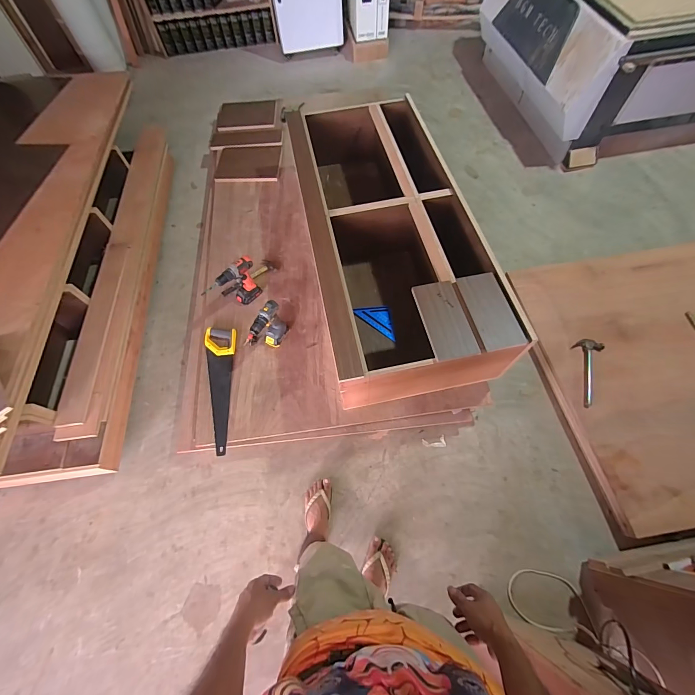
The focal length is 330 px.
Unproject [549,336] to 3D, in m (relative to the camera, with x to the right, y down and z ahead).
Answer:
(0.899, -0.047, 1.468)

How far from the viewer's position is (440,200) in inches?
58.65

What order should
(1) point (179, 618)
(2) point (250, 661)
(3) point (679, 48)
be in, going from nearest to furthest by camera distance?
(2) point (250, 661)
(1) point (179, 618)
(3) point (679, 48)

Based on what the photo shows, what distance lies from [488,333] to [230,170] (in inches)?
71.54

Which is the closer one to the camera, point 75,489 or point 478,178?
point 75,489

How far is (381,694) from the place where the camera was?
279mm

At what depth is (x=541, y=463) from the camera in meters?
1.356

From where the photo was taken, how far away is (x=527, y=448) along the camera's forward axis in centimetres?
139.4

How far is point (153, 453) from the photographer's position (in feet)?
4.660

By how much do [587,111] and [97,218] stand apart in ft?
8.765

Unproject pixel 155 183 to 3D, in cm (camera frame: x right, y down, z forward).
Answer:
(-110.7, -94.4, 190.3)

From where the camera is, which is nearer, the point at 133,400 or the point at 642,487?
the point at 642,487

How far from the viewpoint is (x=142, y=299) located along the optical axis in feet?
5.471

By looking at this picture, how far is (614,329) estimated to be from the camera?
147.7 centimetres

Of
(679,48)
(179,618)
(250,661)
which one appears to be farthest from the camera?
(679,48)

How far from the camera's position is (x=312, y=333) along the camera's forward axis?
1518 mm

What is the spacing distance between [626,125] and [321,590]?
9.467 feet

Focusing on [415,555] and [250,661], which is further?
[415,555]

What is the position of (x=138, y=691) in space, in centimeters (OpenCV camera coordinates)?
(-68.3, 112.7, 108.0)

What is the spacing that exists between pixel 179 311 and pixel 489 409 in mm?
1649

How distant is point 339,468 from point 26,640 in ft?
4.032

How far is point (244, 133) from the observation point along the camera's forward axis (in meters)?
2.135

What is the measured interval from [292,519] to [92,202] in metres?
1.768
